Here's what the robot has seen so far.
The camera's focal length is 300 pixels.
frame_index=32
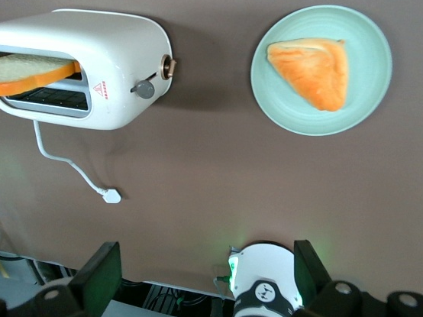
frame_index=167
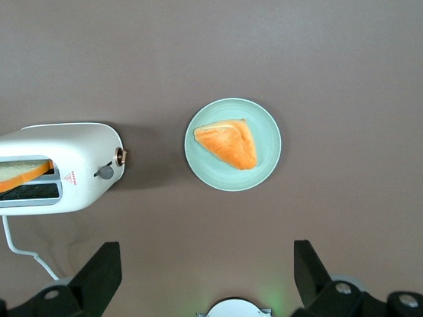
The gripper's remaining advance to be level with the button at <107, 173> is 33.9 centimetres.
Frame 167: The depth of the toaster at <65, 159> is 47.2 centimetres.
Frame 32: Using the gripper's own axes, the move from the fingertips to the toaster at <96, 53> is 14.6 centimetres left, 12.6 centimetres up and 20.6 centimetres forward.
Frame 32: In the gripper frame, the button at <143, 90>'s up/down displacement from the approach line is 8.4 centimetres up.
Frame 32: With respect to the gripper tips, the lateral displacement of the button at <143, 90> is 9.9 centimetres left.
